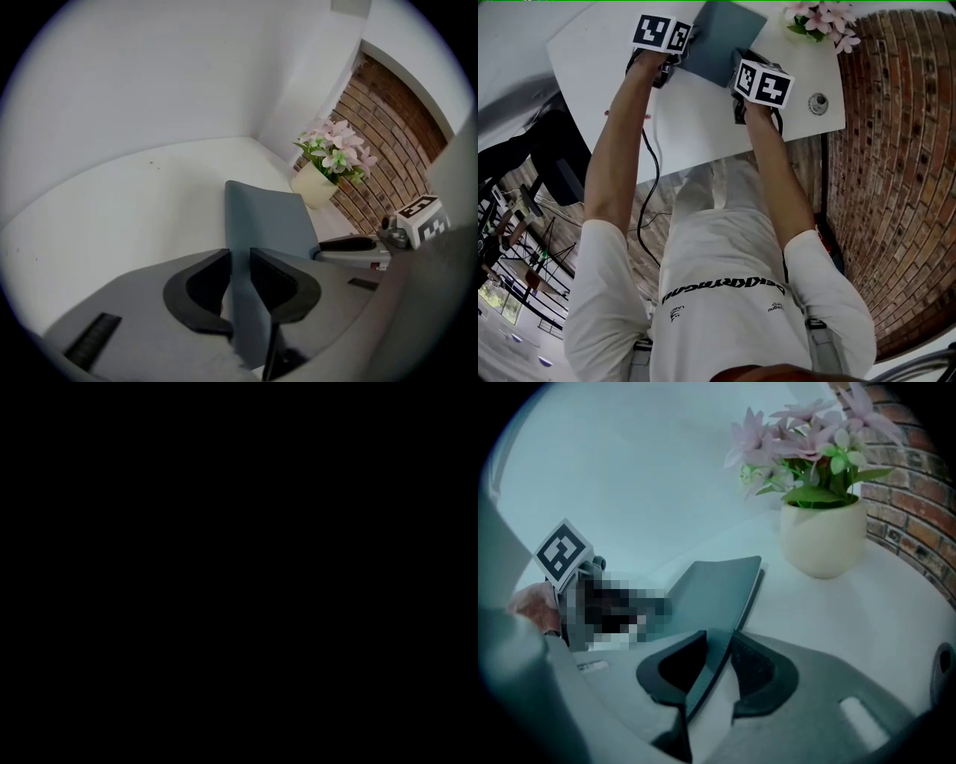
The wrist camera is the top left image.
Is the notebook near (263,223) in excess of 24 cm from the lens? no
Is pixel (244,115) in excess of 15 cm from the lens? yes
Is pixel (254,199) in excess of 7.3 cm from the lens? yes
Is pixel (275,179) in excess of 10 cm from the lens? yes
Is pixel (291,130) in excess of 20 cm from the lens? yes
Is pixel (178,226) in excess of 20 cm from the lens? no
